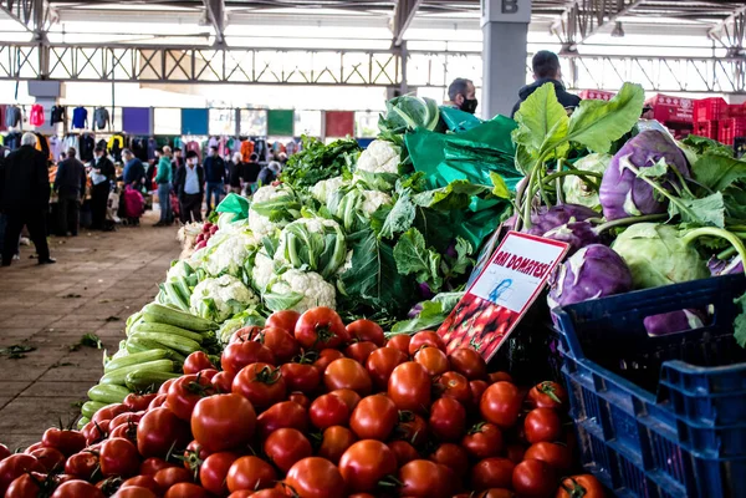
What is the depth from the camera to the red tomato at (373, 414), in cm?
155.9
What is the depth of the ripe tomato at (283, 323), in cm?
197.4
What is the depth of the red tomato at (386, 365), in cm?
179.6
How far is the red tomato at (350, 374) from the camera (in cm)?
171.6
